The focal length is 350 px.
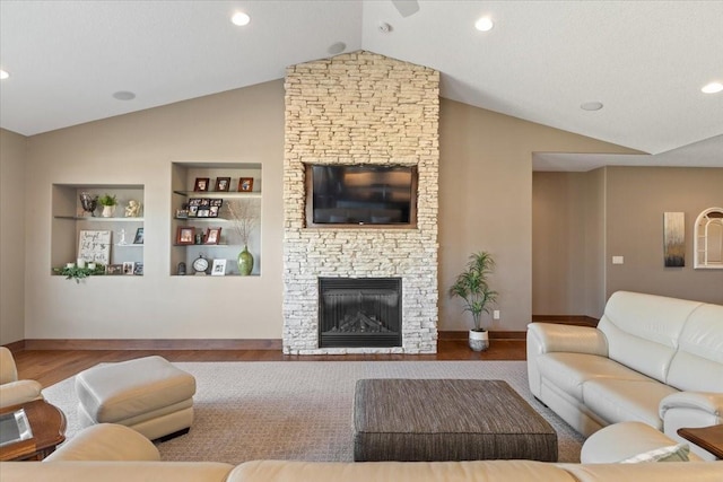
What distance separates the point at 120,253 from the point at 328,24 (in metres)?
4.06

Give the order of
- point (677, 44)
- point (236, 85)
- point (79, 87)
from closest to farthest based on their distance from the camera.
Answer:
point (677, 44) < point (79, 87) < point (236, 85)

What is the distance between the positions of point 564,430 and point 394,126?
3542 mm

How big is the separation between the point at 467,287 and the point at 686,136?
323 cm

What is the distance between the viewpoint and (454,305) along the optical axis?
4.78 metres

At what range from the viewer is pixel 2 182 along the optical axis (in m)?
4.16

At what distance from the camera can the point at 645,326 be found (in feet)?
8.84

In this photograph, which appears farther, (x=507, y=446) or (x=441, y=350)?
(x=441, y=350)

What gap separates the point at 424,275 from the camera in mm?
4391

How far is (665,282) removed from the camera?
5555 millimetres

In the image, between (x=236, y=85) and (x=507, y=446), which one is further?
(x=236, y=85)

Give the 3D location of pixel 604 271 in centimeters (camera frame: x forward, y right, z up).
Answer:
(554, 388, -49)

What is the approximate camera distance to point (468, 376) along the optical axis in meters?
3.57

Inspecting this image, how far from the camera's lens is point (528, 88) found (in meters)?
4.06

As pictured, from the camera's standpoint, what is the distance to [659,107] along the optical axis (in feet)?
12.5

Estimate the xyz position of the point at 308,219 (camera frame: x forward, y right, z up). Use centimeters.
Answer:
(445, -67, 27)

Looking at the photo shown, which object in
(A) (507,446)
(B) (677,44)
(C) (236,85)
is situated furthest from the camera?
(C) (236,85)

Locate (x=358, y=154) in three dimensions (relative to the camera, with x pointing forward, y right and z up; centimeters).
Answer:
(436, -4, 109)

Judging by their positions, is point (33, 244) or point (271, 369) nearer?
point (271, 369)

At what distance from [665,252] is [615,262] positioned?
0.82 meters

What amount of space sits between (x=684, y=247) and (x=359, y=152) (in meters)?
5.45

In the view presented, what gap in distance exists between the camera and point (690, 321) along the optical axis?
2373mm

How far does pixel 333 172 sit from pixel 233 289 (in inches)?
78.4
